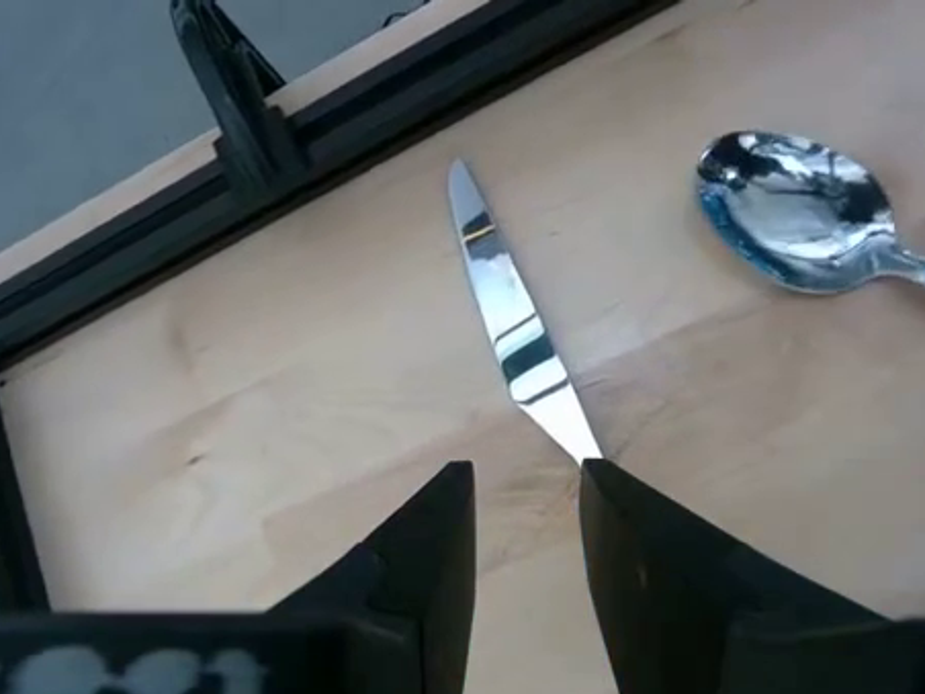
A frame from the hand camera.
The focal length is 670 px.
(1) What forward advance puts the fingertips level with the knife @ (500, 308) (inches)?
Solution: 4.2 in
